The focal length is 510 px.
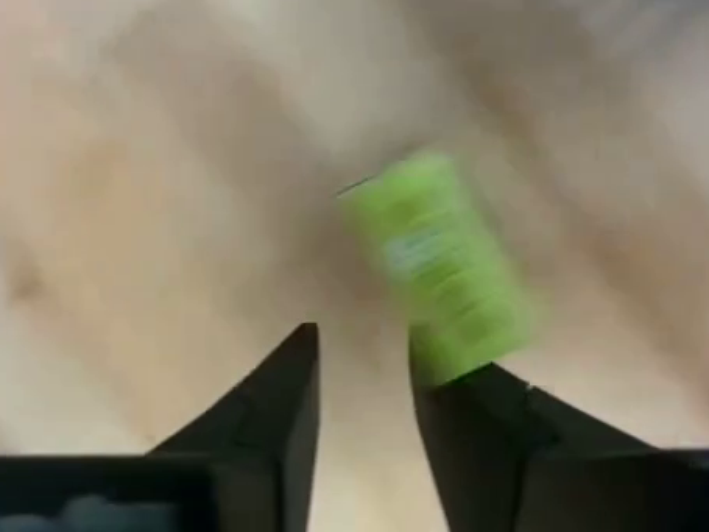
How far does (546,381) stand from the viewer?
0.397 feet

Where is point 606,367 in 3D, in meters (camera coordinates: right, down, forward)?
(0.057, 0.023, 0.118)

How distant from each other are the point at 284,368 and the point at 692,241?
0.09 m

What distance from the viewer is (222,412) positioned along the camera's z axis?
6.6 cm

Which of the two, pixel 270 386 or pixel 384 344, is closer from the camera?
pixel 270 386

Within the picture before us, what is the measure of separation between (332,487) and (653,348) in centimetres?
8.6

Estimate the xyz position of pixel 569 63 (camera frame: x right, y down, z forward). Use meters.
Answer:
(0.044, -0.042, 0.106)

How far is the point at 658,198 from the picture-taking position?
0.357 ft

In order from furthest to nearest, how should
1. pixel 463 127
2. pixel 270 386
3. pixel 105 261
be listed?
pixel 105 261, pixel 463 127, pixel 270 386

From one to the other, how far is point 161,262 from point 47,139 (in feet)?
0.15

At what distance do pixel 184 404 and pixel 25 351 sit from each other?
0.05 m

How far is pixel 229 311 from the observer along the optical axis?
0.13 m

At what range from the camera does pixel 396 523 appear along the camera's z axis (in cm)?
13.5

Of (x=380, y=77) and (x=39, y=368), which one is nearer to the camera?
(x=380, y=77)

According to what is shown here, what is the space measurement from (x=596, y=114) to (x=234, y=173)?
0.08m

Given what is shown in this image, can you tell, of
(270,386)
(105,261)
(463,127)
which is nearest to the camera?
(270,386)

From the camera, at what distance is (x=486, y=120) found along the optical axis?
11.1cm

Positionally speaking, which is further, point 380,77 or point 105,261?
point 105,261

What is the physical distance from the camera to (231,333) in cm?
13.2

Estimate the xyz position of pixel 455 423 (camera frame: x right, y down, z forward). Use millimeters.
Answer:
(16, 25, 80)

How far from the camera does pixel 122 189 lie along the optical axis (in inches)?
5.07

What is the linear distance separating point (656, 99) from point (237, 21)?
3.60 inches

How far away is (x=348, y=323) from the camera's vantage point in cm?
12.6
